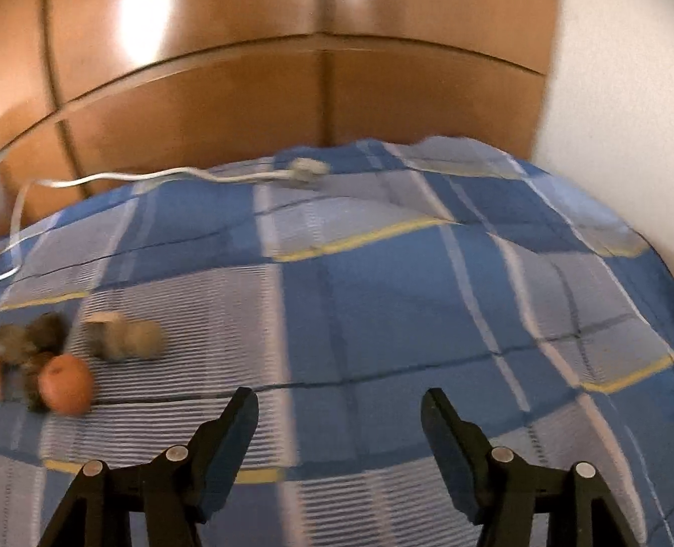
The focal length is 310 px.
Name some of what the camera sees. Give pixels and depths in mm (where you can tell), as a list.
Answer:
- blue checked bedspread (395,280): 211 mm
- orange fruit (65,383)

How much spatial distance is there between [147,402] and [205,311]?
74mm

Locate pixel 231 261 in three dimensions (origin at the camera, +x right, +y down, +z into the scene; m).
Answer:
(-0.082, -0.011, 0.233)

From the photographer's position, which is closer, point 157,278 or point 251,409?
point 251,409

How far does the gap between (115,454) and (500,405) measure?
0.22m

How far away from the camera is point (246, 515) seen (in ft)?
0.34

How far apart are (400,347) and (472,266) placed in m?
0.08

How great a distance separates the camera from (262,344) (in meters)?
0.18

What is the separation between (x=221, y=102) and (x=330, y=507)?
43.3cm

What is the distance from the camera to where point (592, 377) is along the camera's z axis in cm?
14.8

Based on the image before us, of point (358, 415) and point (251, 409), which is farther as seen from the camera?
point (358, 415)

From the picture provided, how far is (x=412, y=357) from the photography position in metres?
0.17

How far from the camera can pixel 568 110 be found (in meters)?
0.36

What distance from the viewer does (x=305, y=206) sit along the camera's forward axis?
0.807 feet

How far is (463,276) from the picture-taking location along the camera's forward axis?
0.20m

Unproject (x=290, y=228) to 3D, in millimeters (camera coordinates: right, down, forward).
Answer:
(-37, -36, 244)

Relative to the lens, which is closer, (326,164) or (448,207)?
(448,207)

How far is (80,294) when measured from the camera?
210 mm
